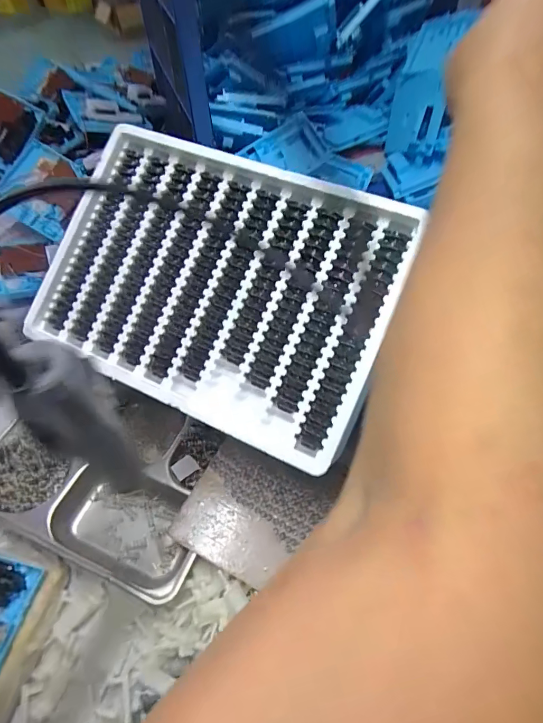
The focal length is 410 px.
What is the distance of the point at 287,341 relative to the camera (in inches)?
15.13

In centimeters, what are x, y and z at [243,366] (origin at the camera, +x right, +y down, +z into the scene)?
(-2.6, 0.5, 38.9)

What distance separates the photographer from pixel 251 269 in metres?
0.402

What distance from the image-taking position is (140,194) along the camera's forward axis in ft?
1.446

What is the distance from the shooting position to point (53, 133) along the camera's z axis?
77.7 centimetres

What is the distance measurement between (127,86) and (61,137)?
0.539ft

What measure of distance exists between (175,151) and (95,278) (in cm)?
15.8

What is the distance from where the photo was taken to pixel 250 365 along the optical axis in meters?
0.388

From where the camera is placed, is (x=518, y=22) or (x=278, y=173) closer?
(x=518, y=22)

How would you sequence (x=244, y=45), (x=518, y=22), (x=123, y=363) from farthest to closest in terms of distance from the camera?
1. (x=244, y=45)
2. (x=123, y=363)
3. (x=518, y=22)

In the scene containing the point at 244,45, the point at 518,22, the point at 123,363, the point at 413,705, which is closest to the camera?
the point at 413,705

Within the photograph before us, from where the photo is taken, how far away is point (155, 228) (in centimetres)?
43.2

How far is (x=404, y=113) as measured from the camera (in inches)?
31.62

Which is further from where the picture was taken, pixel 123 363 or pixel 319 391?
pixel 123 363

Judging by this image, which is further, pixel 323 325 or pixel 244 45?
pixel 244 45

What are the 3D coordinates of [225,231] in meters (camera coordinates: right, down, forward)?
(-0.046, -0.131, 0.412)

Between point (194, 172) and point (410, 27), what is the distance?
0.765 meters

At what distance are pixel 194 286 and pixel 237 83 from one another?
50.4 cm

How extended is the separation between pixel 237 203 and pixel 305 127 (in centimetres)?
29.8

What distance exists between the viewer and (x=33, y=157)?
71.9 centimetres

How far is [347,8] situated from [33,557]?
3.287ft

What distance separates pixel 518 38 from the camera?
22.6 cm

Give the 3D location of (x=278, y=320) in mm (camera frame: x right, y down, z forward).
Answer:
(7, -39, 390)
